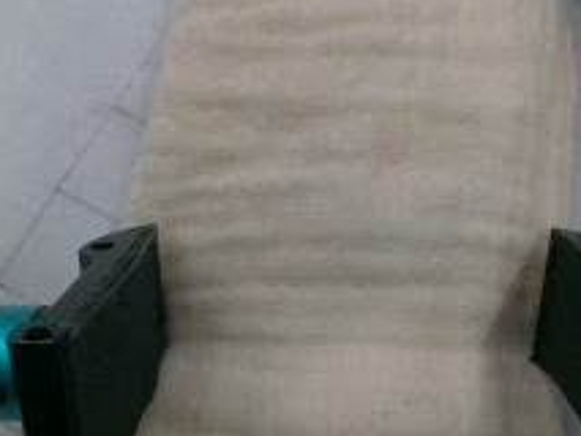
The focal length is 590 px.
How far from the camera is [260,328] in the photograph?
0.283 ft

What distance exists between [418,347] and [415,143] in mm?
31

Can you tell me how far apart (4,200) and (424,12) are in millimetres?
83

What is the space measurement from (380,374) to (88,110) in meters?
0.076

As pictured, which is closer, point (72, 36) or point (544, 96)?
point (544, 96)

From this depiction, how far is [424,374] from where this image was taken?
0.083m

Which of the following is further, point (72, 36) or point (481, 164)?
point (72, 36)

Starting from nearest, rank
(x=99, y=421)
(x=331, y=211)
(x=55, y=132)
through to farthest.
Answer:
(x=99, y=421), (x=331, y=211), (x=55, y=132)

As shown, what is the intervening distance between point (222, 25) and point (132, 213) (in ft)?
0.116

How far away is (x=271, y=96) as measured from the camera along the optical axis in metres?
0.097

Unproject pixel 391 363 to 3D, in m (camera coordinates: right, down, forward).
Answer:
(0.014, 0.021, 0.083)

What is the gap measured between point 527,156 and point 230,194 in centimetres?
4.8

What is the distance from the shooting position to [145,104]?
118mm

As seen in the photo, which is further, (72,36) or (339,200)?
(72,36)

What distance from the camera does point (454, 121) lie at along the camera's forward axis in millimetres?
94

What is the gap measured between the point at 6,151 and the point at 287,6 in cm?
6.0

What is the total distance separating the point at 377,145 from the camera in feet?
0.302

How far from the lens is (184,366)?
8.7 centimetres

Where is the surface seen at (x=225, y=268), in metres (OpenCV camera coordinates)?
(-0.010, 0.008, 0.089)

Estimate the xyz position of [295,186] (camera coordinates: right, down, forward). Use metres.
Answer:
(0.001, -0.005, 0.091)

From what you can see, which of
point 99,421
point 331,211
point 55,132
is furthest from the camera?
point 55,132

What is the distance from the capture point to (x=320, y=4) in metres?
0.102

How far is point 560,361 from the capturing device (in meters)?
0.082
